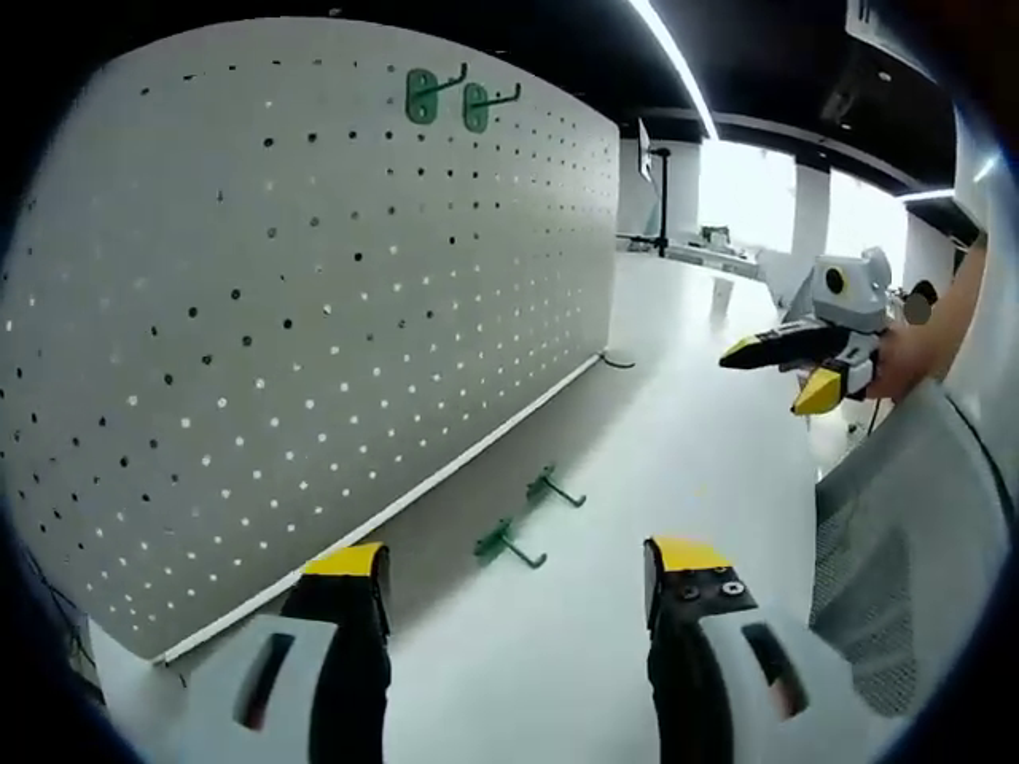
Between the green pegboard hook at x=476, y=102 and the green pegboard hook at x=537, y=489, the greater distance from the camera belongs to the green pegboard hook at x=537, y=489.
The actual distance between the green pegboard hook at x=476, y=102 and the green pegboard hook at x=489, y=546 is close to 13 inches.
